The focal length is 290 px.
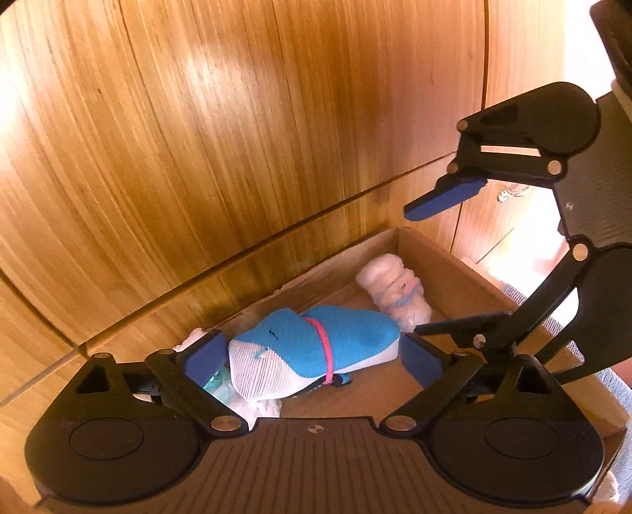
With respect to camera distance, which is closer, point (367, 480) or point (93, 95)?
point (367, 480)

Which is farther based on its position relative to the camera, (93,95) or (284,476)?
(93,95)

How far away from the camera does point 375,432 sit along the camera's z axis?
0.055m

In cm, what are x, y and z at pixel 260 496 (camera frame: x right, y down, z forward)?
(-1.0, 3.9, 3.8)

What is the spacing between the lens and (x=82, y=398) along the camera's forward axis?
5.2 centimetres

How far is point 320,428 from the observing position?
2.25 inches

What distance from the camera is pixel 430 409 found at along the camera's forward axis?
0.061 meters

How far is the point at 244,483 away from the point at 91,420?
1.62 inches

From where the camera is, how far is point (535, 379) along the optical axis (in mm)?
66

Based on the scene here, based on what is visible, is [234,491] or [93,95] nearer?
[234,491]

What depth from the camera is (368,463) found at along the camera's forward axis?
4.6 cm

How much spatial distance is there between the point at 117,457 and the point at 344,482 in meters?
0.046

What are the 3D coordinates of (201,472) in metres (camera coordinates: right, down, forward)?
(-0.022, 0.038, 0.041)

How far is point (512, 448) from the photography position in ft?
0.138

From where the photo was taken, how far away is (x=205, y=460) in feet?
0.145

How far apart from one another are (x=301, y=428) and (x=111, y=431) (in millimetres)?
44

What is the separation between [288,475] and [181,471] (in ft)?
0.066

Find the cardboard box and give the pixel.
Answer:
(446, 253)
